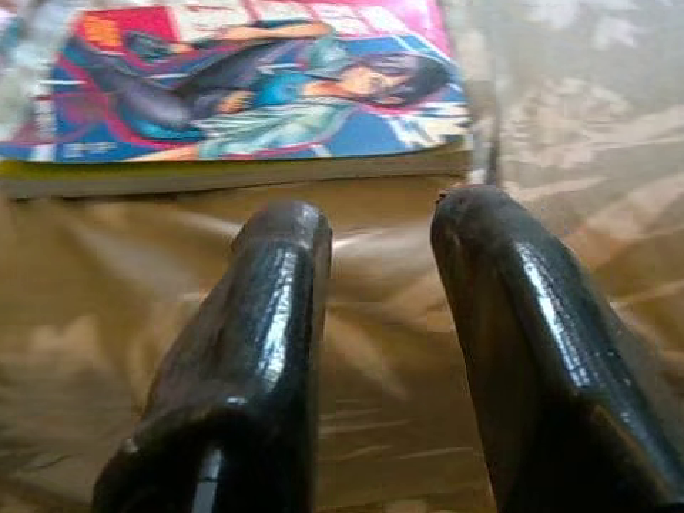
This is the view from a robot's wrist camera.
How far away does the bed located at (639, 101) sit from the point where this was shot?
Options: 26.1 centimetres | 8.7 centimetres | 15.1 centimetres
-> 26.1 centimetres
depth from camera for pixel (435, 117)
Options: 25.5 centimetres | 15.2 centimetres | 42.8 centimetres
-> 25.5 centimetres
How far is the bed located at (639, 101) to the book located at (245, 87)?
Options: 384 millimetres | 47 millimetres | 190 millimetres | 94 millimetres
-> 190 millimetres
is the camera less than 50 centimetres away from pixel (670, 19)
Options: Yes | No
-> Yes
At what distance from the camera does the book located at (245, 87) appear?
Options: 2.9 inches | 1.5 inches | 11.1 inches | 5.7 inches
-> 11.1 inches
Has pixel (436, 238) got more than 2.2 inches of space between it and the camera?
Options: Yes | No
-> Yes
